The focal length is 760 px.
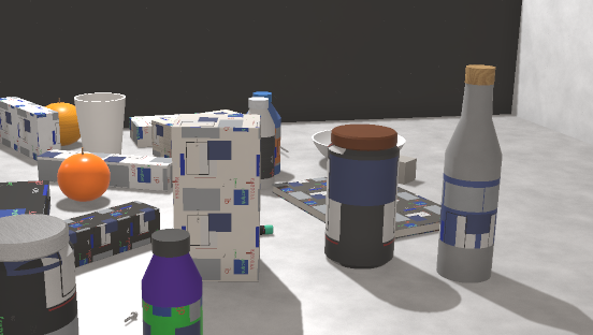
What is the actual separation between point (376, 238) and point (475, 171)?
13.3 centimetres

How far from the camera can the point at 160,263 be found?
591 millimetres

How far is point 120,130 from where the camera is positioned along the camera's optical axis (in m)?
1.262

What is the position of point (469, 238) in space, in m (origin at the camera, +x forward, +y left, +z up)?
(0.820, -0.185, -0.076)

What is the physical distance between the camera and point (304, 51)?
1.591m

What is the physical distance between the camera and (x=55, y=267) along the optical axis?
0.596 m

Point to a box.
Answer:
(219, 192)

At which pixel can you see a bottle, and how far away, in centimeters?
(471, 185), 80.5 centimeters

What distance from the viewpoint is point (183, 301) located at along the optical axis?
0.592m

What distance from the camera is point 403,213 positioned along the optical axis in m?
1.019

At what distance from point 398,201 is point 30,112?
0.635 metres

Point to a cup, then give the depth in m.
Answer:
[101, 121], 1.229 m

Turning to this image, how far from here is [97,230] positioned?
86.2cm

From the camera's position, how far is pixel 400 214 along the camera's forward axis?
1015 mm

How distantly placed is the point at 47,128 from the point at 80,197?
26.7 cm

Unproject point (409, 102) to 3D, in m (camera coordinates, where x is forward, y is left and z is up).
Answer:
(1.683, -0.249, 0.143)

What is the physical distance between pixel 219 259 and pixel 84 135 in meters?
0.527
